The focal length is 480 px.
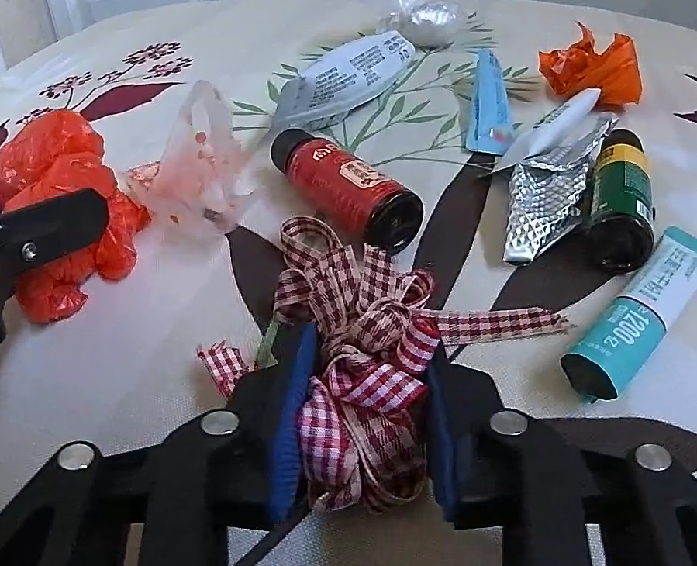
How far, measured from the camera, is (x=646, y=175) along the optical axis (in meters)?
0.145

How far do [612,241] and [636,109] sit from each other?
139 millimetres

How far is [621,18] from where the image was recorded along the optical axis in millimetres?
344

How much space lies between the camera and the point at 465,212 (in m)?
0.171

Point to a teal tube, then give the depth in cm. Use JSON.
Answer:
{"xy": [637, 316], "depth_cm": 11.5}

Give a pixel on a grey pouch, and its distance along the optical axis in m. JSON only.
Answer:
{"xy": [346, 79], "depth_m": 0.209}

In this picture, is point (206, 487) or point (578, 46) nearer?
point (206, 487)

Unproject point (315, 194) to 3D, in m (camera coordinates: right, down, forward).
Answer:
(-0.012, -0.031, 0.166)

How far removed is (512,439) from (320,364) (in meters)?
0.051

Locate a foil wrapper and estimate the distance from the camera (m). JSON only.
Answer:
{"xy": [548, 195], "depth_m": 0.156}

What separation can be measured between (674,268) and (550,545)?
0.117 meters

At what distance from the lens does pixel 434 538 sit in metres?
0.095

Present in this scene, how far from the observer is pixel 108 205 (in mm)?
159

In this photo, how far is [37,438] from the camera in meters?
0.118

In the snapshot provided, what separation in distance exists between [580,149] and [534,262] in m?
0.056

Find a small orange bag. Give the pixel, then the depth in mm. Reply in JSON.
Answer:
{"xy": [591, 67], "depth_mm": 206}

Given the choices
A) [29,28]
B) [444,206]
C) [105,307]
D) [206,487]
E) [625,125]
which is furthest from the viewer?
[29,28]

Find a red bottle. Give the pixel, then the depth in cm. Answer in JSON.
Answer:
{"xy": [346, 188], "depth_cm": 15.5}

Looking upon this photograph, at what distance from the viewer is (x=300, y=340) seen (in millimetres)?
109

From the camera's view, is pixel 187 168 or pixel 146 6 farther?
pixel 146 6

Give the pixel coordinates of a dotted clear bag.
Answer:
(207, 164)

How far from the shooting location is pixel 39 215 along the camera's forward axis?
4.74 inches

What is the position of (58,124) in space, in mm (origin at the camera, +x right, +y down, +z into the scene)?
(-120, -60, 162)
